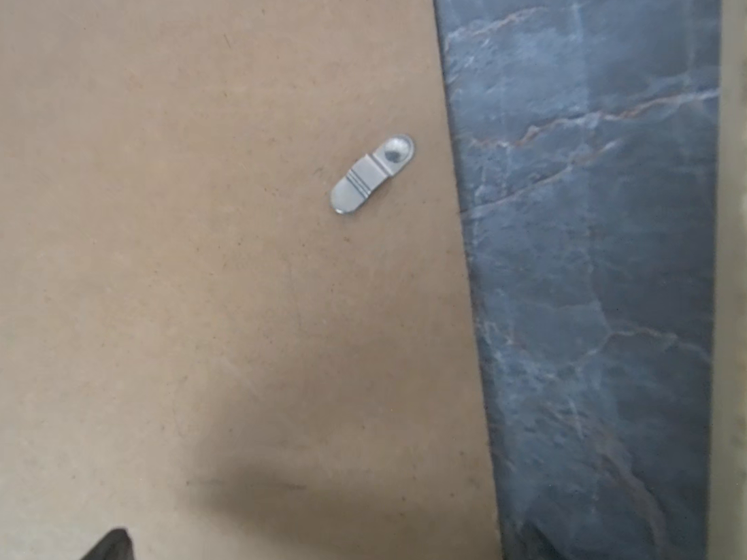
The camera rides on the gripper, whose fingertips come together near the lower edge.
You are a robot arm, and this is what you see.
Q: On which side, left or right, of the fingers is the small metal clip @ (386,160)?
A: Right.
Q: How far must you still advance to be level with the small metal clip @ (386,160)? (Unit: centimeters) Don't use digits.
A: Five centimetres.
Q: How big a vertical shift, in the gripper frame, aims the gripper at the small metal clip @ (386,160)? (Unit: centimeters) Don't use digits.
A: Up by six centimetres.
